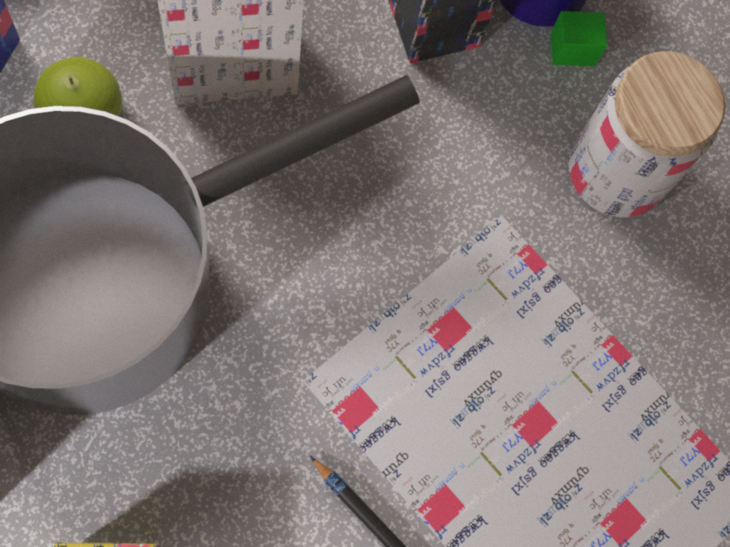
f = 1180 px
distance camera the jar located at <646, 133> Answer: 82.4 cm
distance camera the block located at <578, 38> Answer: 95.5 cm
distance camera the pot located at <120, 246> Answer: 90.8 cm
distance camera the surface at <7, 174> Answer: 88.0 cm
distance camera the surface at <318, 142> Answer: 81.3 cm
